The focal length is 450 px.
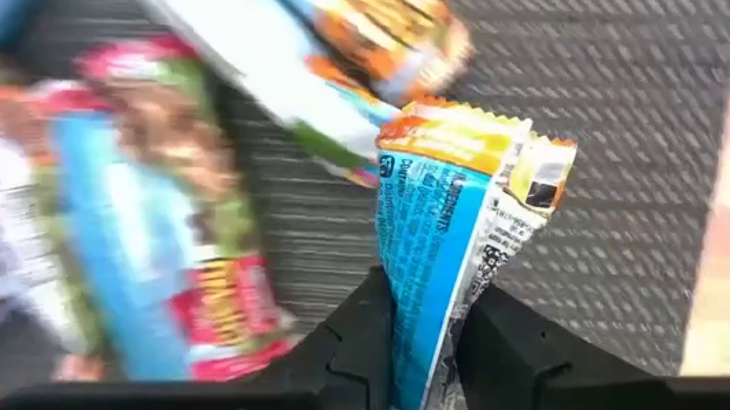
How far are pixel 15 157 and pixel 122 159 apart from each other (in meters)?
0.041

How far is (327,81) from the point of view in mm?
138

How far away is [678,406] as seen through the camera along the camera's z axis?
3.5cm

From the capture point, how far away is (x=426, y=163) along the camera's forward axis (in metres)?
0.079

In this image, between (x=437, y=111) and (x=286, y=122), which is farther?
(x=286, y=122)

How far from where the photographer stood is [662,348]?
6.36 inches

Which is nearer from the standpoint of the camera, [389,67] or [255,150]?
[389,67]

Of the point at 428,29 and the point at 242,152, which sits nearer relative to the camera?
the point at 428,29

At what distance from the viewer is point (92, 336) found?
16.9cm

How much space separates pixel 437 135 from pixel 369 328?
37mm

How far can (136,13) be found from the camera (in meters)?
0.167

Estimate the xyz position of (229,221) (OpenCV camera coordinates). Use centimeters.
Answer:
(-4.6, 0.6, 15.7)

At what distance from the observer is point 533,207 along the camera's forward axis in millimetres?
80

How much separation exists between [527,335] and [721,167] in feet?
0.425

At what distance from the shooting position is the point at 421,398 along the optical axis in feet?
0.268

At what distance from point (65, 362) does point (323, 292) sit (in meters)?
0.123

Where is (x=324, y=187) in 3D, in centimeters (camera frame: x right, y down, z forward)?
(-1.5, -0.7, 16.9)

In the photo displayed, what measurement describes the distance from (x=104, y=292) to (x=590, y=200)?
0.180 m

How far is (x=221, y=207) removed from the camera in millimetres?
156

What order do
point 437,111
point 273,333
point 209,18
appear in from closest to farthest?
point 437,111, point 209,18, point 273,333

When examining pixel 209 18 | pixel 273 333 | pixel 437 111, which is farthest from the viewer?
pixel 273 333

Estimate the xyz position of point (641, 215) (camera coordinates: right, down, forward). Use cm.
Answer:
(9.9, 0.4, 15.4)
